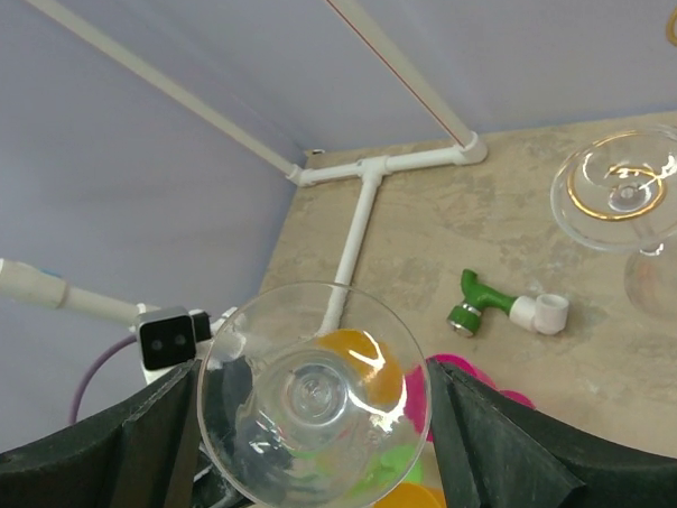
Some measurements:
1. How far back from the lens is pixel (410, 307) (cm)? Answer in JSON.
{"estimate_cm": 72.2}
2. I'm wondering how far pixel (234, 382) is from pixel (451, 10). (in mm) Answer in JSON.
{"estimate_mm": 566}
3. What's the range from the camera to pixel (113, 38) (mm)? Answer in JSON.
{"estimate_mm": 749}
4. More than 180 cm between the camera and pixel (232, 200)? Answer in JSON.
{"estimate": false}
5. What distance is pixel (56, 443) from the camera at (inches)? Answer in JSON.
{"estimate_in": 3.1}
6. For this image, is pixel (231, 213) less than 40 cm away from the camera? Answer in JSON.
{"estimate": false}
